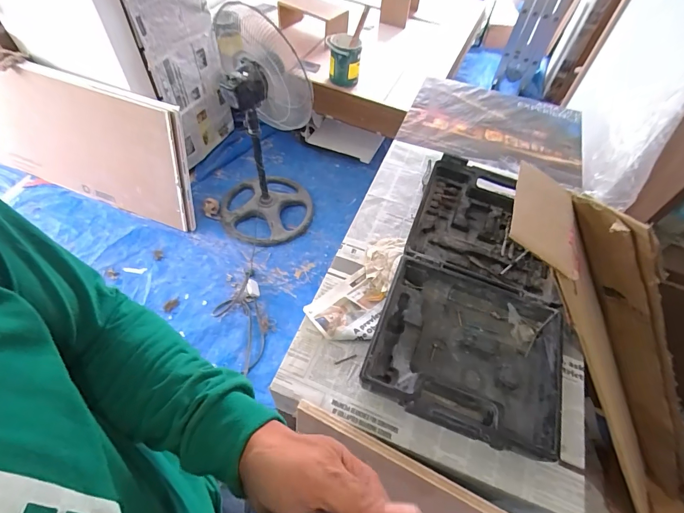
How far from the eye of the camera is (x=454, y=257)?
32.55 inches

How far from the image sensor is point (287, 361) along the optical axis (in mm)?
717

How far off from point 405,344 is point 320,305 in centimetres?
20.3

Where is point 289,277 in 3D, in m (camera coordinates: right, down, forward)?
(-0.253, 0.100, 1.773)

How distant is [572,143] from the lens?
1.207 meters

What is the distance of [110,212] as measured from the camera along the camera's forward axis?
1856 millimetres

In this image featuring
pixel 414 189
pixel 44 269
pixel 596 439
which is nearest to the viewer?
pixel 44 269

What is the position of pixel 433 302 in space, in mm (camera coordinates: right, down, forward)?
(192, 97, 766)

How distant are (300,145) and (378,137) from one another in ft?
1.700

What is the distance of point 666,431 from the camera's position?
99.0 cm

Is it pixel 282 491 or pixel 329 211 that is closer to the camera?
pixel 282 491

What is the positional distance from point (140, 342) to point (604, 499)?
5.136 ft

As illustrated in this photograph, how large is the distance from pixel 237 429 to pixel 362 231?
67.6 cm

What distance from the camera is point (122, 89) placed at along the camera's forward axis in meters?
1.494

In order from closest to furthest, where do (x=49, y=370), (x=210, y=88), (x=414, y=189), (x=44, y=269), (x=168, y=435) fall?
(x=49, y=370) → (x=44, y=269) → (x=168, y=435) → (x=414, y=189) → (x=210, y=88)

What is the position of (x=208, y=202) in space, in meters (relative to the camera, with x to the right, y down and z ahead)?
(-0.692, -0.278, 1.891)

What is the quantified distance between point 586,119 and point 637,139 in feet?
4.899

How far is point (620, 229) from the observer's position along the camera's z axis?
0.656 meters

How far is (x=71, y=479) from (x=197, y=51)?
6.274 feet

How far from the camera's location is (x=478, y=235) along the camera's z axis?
2.854 feet

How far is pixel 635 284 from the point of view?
74.2cm

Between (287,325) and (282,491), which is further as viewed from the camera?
(287,325)

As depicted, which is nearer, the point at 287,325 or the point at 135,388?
the point at 135,388
